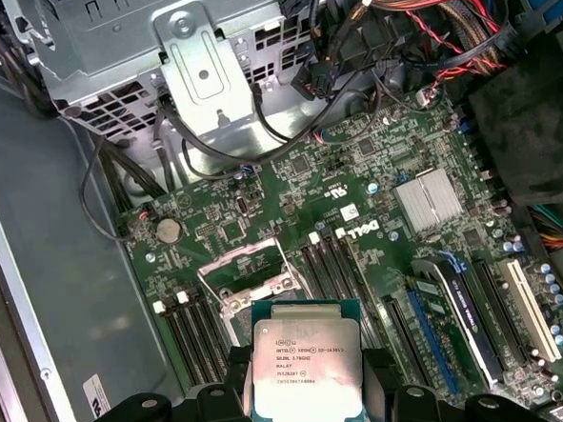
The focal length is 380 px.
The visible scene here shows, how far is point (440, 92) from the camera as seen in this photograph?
0.325 metres

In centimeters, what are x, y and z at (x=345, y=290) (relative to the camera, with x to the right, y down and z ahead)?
(5.3, 6.5, 31.3)

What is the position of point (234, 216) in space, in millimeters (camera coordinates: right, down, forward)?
(-39, 5, 318)

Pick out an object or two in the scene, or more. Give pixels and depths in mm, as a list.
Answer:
- green motherboard (374, 181): 321 mm
- cpu (308, 369): 143 mm

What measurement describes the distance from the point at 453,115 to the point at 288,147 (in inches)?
5.58

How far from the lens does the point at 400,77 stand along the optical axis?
1.091 feet

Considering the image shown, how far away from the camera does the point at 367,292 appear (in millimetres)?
314

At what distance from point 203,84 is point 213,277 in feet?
0.511

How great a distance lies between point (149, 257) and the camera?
31.4cm

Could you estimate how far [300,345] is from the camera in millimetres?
146

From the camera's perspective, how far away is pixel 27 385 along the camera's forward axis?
16.2cm

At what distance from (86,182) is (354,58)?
219 mm

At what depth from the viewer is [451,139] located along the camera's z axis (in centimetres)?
32.4

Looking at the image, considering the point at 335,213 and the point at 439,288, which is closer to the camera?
the point at 439,288

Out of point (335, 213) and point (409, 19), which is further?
point (335, 213)

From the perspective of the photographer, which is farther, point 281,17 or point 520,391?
point 520,391

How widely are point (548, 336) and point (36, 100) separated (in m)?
0.423

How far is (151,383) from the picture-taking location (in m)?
0.267
